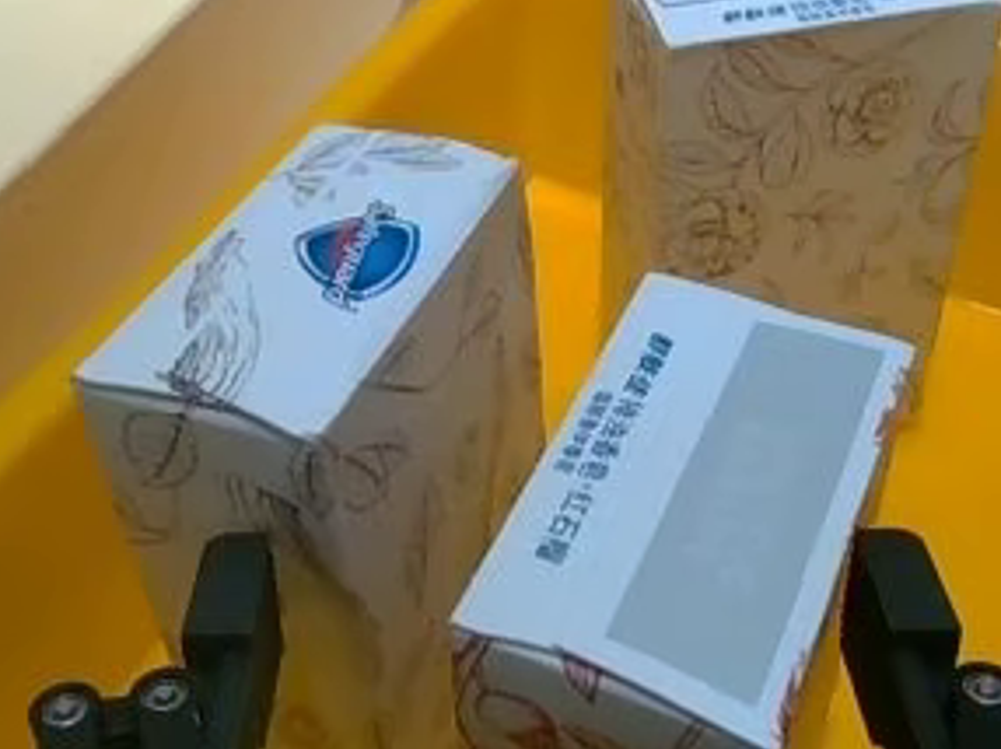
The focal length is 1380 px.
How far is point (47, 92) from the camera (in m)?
0.403
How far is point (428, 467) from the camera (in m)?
0.184
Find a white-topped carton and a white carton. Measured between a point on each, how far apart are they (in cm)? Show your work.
White-topped carton: at (799, 89), depth: about 23.0 cm
White carton: at (642, 614), depth: about 13.8 cm
Offset across the image: about 7.6 cm
Depth offset = 23.0 - 13.8 = 9.2 cm
Total distance = sqrt(offset across the image^2 + depth offset^2) = sqrt(7.6^2 + 9.2^2) = 11.9 cm
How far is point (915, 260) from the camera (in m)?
0.260
